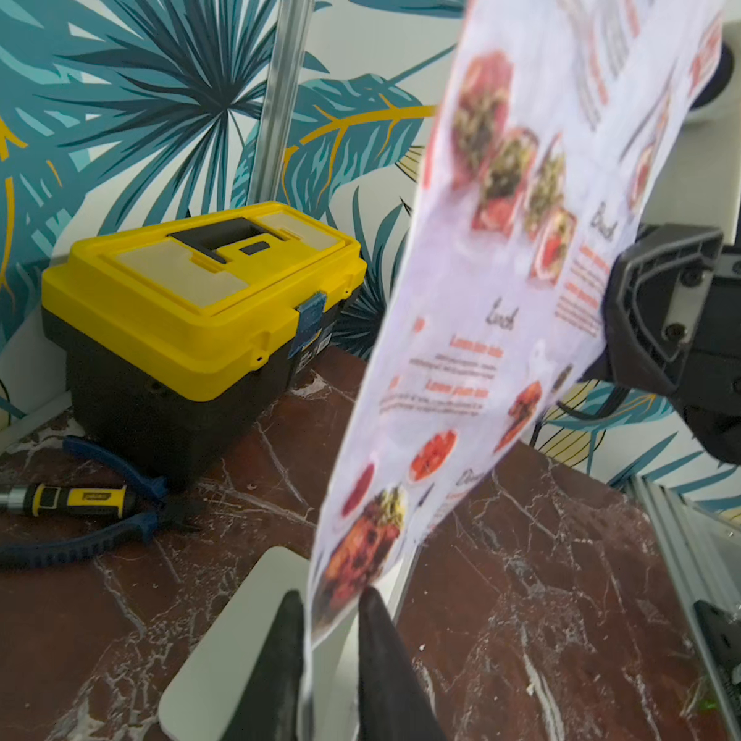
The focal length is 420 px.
For someone facing the lens head-on, which arm, right or left, would have to reach across their body to touch the toolbox at (199, 296)? left
Suppose a robot drags the toolbox at (199, 296) a little to the right. Relative to the image, is that toward the centre or away from the centre? toward the centre
Where, right or left, would the screwdriver at (59, 498) be in a top-bottom flipped copy of the picture? left
